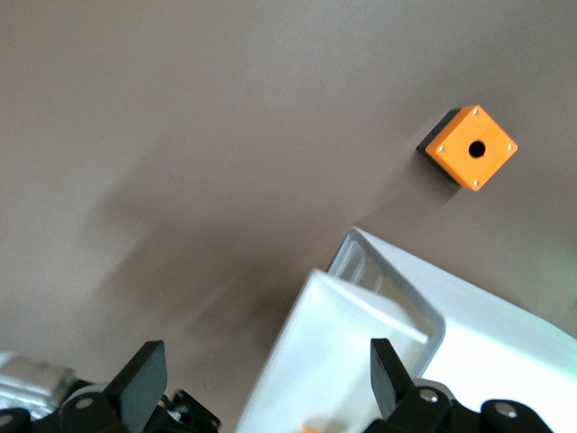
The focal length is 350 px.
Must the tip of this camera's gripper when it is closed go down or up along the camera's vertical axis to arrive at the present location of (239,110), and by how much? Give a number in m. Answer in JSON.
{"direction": "up", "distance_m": 0.202}

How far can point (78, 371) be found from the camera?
545 millimetres

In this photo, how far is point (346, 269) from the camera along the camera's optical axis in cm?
44.8

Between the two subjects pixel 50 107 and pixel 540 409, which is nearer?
pixel 540 409

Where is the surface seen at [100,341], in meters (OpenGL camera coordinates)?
(-0.295, -0.191, -0.536)

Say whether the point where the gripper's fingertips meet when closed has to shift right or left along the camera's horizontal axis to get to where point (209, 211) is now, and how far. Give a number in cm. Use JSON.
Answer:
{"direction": "left", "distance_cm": 10.4}

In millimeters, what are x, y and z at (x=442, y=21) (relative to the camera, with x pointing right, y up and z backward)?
(195, 253, -444)

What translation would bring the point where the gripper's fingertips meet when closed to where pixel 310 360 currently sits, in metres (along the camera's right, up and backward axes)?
(0.029, -0.066, -0.144)

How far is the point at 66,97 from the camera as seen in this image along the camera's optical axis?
451 mm

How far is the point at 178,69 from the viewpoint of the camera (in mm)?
447

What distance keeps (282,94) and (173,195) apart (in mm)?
204

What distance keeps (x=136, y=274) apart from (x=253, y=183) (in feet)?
0.725

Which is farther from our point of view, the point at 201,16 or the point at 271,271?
the point at 271,271

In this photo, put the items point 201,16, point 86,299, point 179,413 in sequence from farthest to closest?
point 86,299 > point 201,16 > point 179,413

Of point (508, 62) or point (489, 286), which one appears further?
point (489, 286)

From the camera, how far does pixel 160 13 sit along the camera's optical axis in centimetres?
43.1

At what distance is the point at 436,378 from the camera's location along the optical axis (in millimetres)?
241

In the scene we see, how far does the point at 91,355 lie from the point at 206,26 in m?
0.513

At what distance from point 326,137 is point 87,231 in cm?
36.4

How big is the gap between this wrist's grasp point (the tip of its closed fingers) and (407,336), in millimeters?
141

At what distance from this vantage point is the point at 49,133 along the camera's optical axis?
461mm

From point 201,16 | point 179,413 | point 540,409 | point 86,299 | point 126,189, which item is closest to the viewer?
point 540,409

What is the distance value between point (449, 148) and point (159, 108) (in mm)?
373

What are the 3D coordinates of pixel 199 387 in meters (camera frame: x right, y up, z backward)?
(-0.148, -0.276, -0.564)

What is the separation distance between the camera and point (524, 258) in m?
0.531

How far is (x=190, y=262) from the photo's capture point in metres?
0.513

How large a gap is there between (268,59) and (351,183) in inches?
7.82
